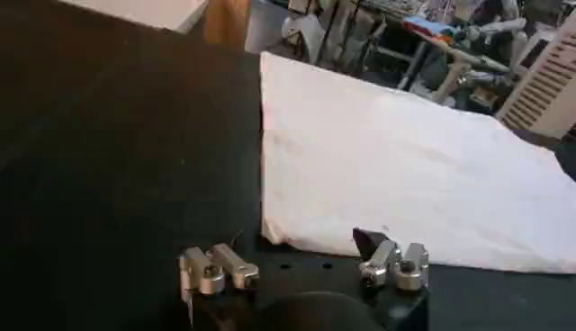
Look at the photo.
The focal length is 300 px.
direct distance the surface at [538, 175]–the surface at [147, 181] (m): 0.613
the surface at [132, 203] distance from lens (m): 0.257
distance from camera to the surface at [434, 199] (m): 0.374
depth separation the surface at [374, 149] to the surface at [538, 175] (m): 0.072
